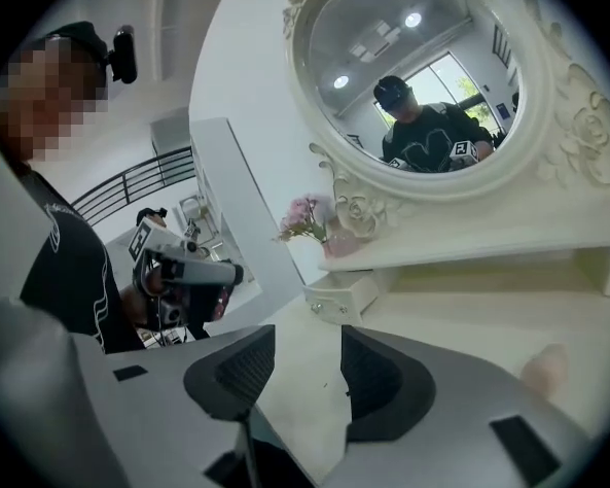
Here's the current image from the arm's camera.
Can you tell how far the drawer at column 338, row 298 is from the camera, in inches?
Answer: The depth is 10.5 inches.
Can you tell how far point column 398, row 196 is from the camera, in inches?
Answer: The depth is 11.8 inches.
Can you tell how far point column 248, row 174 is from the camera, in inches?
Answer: The depth is 34.7 inches.
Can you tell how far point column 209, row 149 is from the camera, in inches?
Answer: The depth is 30.7 inches.
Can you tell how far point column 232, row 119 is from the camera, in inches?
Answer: The depth is 31.7 inches.
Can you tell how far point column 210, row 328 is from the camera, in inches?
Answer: The depth is 25.8 inches.
